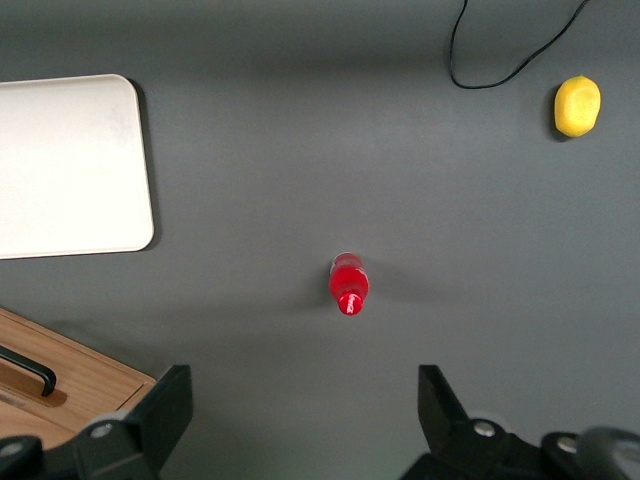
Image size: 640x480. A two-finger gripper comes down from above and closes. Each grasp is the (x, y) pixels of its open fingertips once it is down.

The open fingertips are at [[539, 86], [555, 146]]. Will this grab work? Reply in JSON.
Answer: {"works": false, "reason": "slips"}

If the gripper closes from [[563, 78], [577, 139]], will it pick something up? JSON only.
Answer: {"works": true}

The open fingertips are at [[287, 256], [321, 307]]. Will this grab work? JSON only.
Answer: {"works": false, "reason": "misses"}

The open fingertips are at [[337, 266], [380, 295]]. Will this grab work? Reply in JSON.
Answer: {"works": false, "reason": "slips"}

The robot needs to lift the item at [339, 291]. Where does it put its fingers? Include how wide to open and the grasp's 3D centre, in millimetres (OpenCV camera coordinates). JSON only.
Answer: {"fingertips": [[325, 295], [372, 288]], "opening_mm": 55, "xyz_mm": [28, 61, 453]}

